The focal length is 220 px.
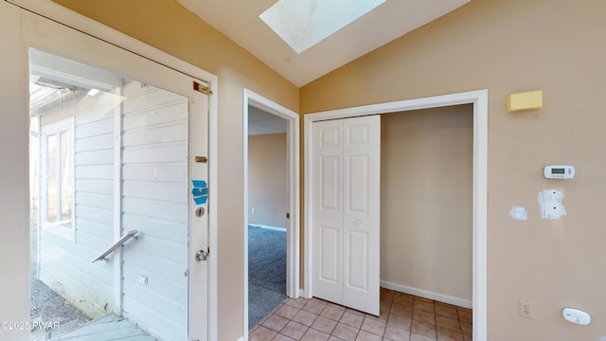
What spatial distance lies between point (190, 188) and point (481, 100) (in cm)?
226

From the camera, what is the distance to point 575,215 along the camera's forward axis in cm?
154

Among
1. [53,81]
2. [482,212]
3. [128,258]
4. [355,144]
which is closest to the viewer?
[53,81]

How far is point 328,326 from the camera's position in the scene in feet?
7.01

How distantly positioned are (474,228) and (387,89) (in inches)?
56.0

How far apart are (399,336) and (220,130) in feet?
7.63

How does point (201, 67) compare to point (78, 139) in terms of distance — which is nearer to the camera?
point (78, 139)

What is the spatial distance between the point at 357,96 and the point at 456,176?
1400mm

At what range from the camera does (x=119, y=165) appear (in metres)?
1.32

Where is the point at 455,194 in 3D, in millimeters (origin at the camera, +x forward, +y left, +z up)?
(2467, -1678, -265)

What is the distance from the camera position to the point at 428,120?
8.41ft

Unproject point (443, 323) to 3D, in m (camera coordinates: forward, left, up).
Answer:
(2.19, -1.37, -1.49)

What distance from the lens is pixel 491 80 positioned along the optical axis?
176 centimetres

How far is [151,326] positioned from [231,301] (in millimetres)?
517

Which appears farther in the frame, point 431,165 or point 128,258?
point 431,165

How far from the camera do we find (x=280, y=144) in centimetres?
583

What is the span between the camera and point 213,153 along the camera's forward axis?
1.57 metres

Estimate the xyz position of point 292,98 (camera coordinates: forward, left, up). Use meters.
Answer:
(2.52, 0.12, 0.80)

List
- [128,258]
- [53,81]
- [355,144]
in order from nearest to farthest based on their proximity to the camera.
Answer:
1. [53,81]
2. [128,258]
3. [355,144]

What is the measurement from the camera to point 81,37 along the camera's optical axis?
95cm

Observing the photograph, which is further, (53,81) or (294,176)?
(294,176)

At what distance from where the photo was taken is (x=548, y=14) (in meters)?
1.60

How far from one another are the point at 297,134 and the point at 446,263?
2.23 m
